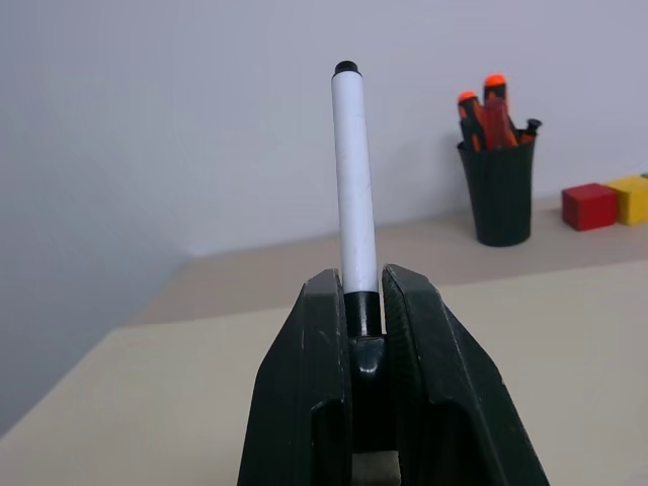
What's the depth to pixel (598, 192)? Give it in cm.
45.0 cm
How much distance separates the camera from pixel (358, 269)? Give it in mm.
97 mm
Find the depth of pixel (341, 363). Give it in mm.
63 mm
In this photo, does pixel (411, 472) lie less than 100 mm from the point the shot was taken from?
yep
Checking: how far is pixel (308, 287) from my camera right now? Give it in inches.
3.3 in
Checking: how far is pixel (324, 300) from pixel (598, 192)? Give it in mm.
489 mm
